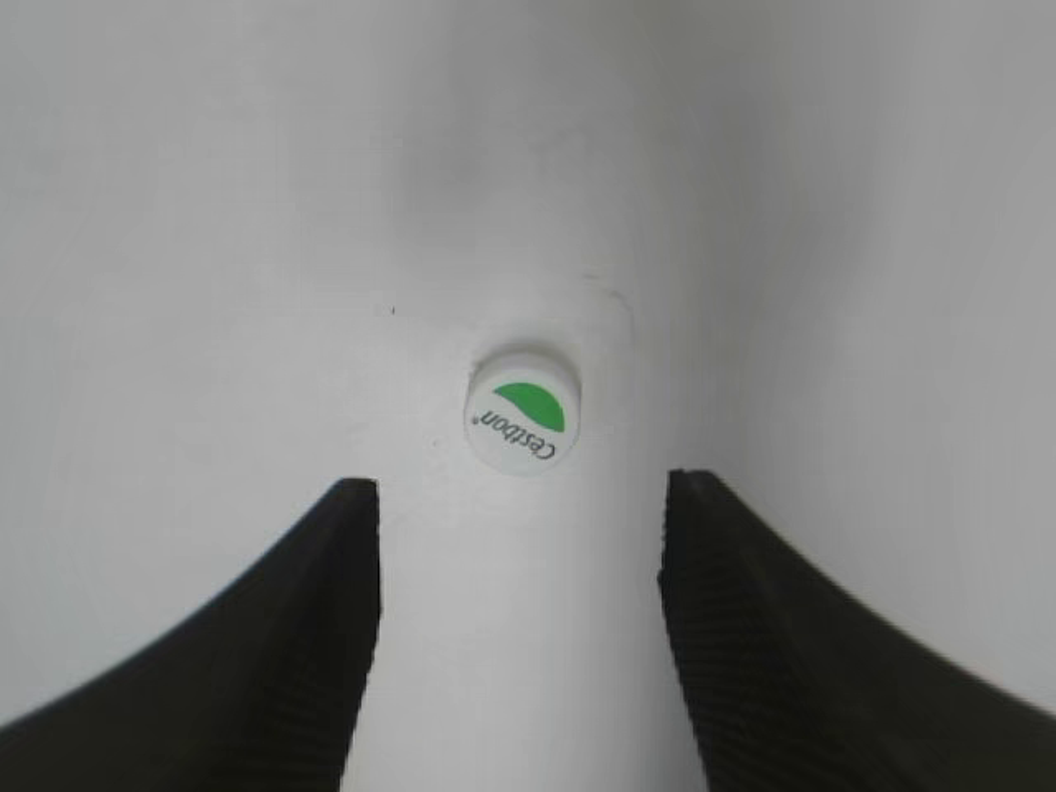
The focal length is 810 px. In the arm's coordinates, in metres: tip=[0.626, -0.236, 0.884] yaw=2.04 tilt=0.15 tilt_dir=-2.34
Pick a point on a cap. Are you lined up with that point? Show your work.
Cap: at (523, 416)
Going straight down, the gripper lands at: (534, 375)
Offset right in the picture: about -0.003 m
Offset up in the picture: about -0.011 m
Picture right, in the arm's axes = (cos(yaw), sin(yaw)) = (cos(2.04), sin(2.04)) = (-0.452, 0.892)
Picture up, in the arm's axes = (-sin(yaw), cos(yaw)) = (-0.892, -0.452)
Move = offset right * picture right + offset up * picture up = -0.003 * (-0.452, 0.892) + (-0.011) * (-0.892, -0.452) = (0.011, 0.002) m
Target = tip + move = (0.626, -0.236) + (0.011, 0.002) = (0.637, -0.234) m
Length of the move = sqrt(0.011^2 + 0.002^2) = 0.011 m
Lined up (within 0.02 m)? 0.011 < 0.02, so yes
